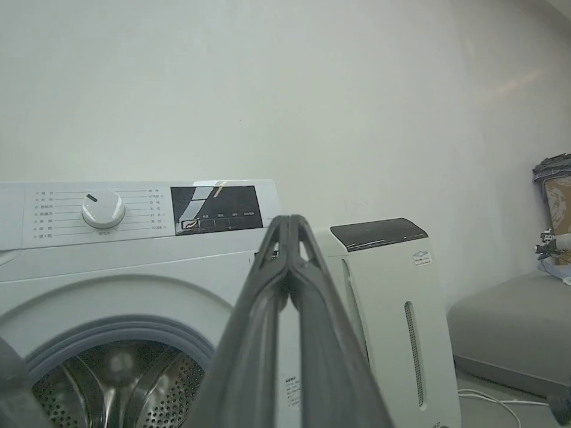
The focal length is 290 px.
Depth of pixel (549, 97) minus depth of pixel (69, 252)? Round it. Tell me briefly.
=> 147 centimetres behind.
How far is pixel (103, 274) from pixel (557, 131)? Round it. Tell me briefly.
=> I get 267 centimetres.
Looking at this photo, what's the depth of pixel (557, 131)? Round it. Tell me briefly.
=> Approximately 187 centimetres.
